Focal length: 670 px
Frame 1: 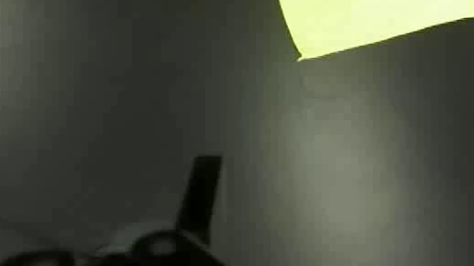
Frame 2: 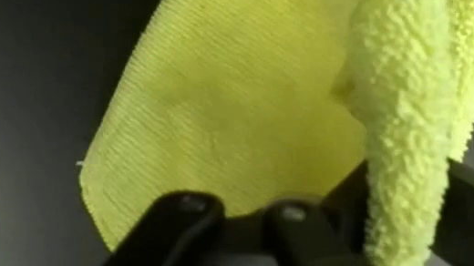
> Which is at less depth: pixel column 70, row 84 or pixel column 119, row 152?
pixel column 119, row 152
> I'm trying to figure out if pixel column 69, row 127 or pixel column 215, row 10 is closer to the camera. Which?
pixel column 215, row 10
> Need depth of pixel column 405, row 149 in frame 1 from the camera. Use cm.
78.4
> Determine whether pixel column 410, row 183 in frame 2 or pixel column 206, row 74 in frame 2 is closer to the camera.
pixel column 410, row 183 in frame 2
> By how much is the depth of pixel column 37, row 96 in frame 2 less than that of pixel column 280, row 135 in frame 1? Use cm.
51.9
